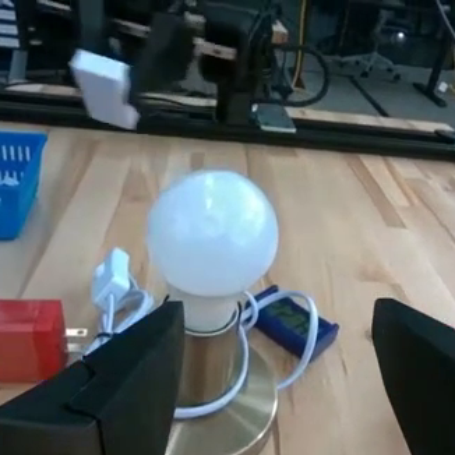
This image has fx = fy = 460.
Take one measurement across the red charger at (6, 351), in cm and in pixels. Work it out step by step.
Actual span ≈ 4.9 cm
Edge pixels: (6, 300), (6, 381)
Span in pixels = 381 - 300 = 81 px
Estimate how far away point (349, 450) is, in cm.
27.1
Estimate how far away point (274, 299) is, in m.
0.329
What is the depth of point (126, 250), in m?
0.398
